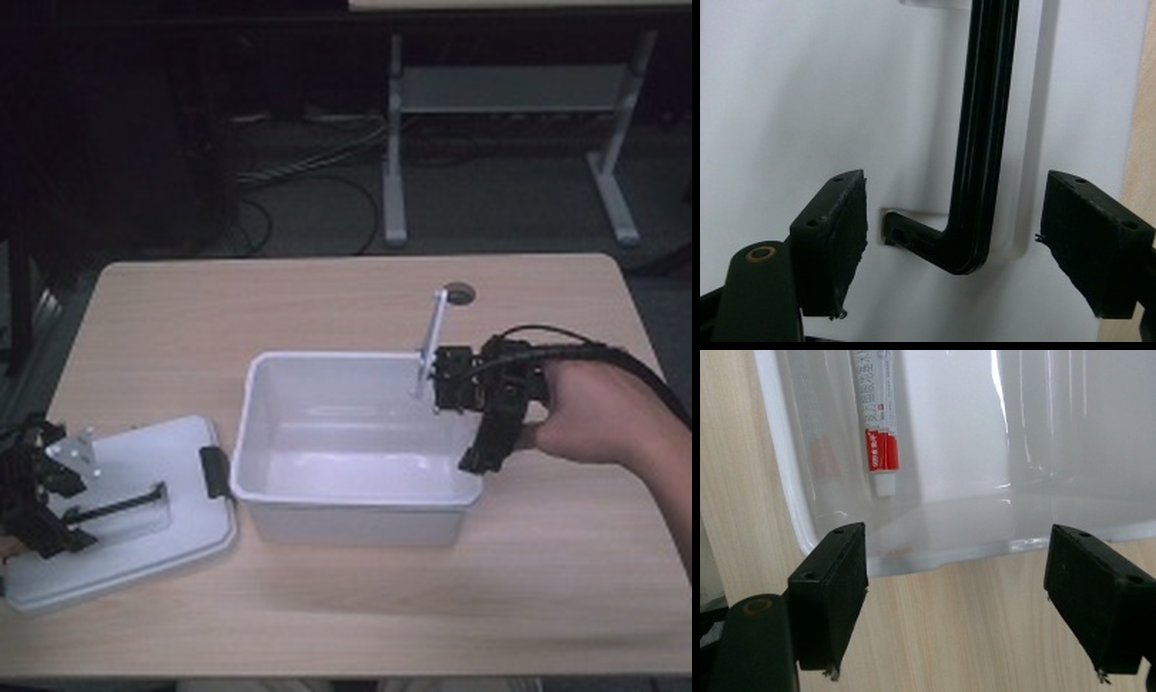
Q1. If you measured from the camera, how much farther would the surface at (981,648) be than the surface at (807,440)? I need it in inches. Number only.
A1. 2.0

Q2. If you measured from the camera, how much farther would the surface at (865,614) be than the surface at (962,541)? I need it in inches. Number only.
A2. 5.0

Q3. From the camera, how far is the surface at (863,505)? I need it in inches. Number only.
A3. 9.6

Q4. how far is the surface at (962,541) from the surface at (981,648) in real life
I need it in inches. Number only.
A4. 7.2

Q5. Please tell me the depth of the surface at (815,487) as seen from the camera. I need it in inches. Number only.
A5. 9.4

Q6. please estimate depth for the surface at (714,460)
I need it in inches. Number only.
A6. 8.9

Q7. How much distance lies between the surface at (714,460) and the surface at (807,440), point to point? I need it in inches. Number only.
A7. 2.7

